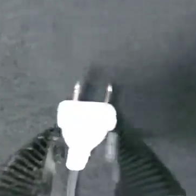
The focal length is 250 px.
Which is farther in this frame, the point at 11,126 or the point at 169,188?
the point at 11,126

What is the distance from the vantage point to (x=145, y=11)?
0.284 ft

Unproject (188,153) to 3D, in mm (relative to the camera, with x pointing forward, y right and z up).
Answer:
(120, 43, -27)

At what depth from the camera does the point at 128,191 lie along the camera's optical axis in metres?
0.09

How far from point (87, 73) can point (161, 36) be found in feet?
0.10

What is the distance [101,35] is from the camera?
0.300 ft

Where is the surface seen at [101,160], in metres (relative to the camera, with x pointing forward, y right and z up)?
(0.125, 0.002, -0.032)

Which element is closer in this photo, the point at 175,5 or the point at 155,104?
the point at 175,5

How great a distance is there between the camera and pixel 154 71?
9.8 centimetres

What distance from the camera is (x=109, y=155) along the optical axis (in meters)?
0.11

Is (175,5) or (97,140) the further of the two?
(97,140)

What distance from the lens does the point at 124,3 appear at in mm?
85

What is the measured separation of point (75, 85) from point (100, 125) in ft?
0.07

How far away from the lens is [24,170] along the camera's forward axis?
96mm

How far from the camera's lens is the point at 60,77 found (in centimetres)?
10.1

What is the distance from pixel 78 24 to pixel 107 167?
2.90 inches

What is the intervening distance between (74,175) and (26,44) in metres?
0.07

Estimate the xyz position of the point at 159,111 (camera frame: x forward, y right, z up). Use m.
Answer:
(0.108, 0.027, -0.006)

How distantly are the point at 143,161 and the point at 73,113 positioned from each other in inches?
1.39

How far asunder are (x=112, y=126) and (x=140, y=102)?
0.64 inches

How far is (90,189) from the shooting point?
0.449ft
